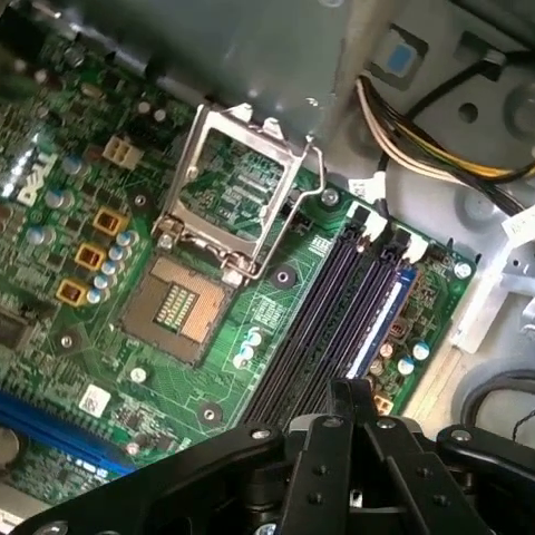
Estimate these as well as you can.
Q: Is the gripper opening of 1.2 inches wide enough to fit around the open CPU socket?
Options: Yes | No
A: No
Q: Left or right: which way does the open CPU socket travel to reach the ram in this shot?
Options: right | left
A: right
